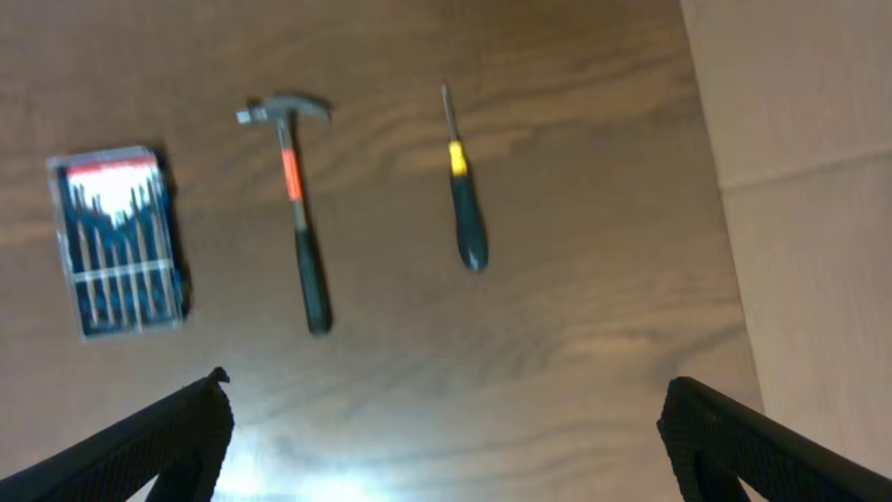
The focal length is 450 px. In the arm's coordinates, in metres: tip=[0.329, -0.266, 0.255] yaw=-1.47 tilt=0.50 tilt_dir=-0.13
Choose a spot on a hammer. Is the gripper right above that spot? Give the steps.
Hammer: pixel (276, 110)
Spot straight below the gripper: (401, 311)
Error right in the image ~ -0.097 m
Error up in the image ~ 0.154 m
Image right, in the arm's axes = (cos(yaw), sin(yaw)) = (cos(-1.47), sin(-1.47)) = (0.101, -0.995)
Image up, in the arm's axes = (-sin(yaw), cos(yaw)) = (0.995, 0.101)
Move = error right * image right + error up * image up = -0.097 * (0.101, -0.995) + 0.154 * (0.995, 0.101) = (0.143, 0.112) m
Goal = tip + move = (0.329, -0.266) + (0.143, 0.112) = (0.472, -0.154) m
Distance to move = sqrt(0.143**2 + 0.112**2) = 0.182 m
Lined up (within 0.02 m)? 0.182 >= 0.02, so no
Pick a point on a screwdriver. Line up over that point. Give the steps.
Screwdriver: pixel (468, 221)
Spot straight below the gripper: (401, 311)
Error right in the image ~ 0.051 m
Error up in the image ~ 0.071 m
Image right, in the arm's axes = (cos(yaw), sin(yaw)) = (cos(-1.47), sin(-1.47)) = (0.101, -0.995)
Image up, in the arm's axes = (-sin(yaw), cos(yaw)) = (0.995, 0.101)
Move = error right * image right + error up * image up = 0.051 * (0.101, -0.995) + 0.071 * (0.995, 0.101) = (0.076, -0.044) m
Goal = tip + move = (0.329, -0.266) + (0.076, -0.044) = (0.405, -0.310) m
Distance to move = sqrt(0.076**2 + (-0.044)**2) = 0.088 m
Already lined up (within 0.02 m)? 0.088 >= 0.02, so no
